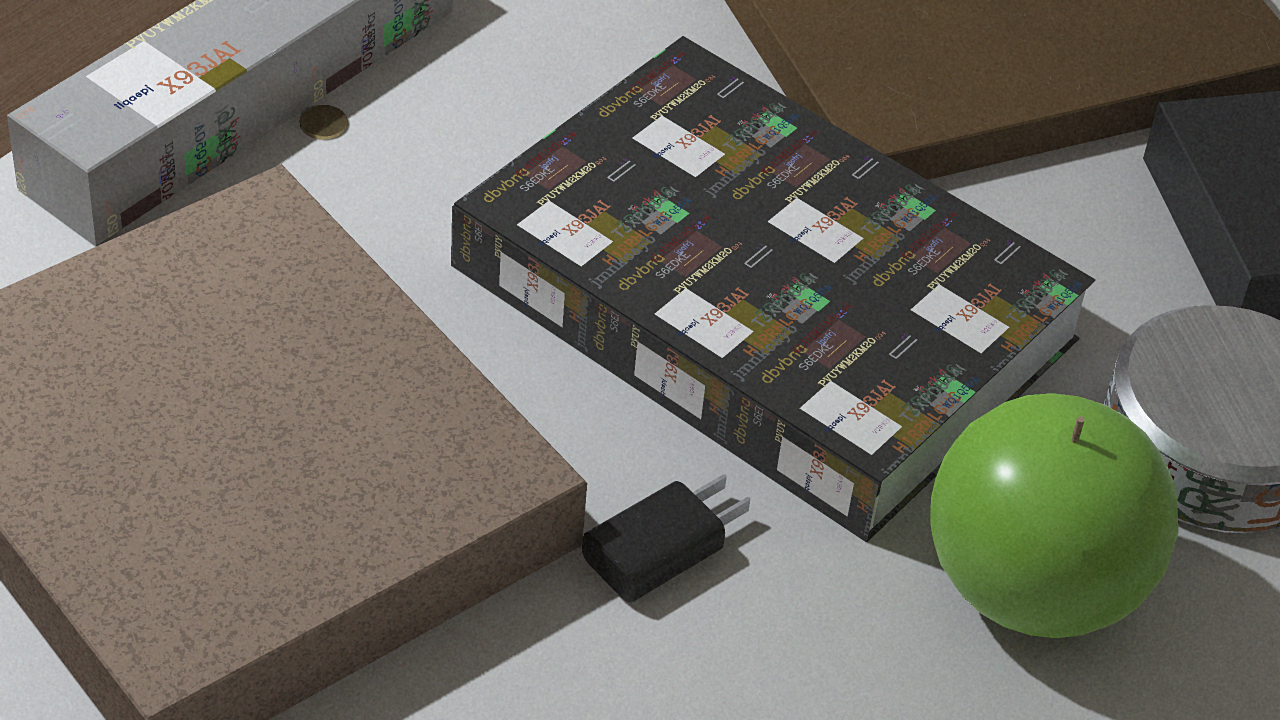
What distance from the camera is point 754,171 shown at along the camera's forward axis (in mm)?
996

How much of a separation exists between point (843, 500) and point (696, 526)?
0.177 ft

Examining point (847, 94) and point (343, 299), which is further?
point (847, 94)

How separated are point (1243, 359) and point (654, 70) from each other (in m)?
0.254

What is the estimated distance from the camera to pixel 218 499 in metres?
0.867

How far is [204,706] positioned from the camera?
82.1cm

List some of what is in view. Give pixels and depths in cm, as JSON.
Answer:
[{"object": "charger", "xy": [658, 538], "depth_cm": 89.3}]

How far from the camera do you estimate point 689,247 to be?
966mm

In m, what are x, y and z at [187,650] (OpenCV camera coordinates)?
(-0.141, 0.090, 0.825)

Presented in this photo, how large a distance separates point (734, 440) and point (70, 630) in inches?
9.55

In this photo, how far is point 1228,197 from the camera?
1.005m

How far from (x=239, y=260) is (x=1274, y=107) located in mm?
409

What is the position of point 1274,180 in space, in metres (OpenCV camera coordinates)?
(0.242, -0.069, 1.013)

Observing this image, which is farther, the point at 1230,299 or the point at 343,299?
the point at 1230,299

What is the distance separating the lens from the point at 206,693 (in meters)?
0.817

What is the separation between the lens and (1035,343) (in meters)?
0.959

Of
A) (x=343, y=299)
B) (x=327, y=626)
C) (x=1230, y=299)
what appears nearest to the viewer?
(x=327, y=626)

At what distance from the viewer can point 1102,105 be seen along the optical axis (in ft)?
3.460
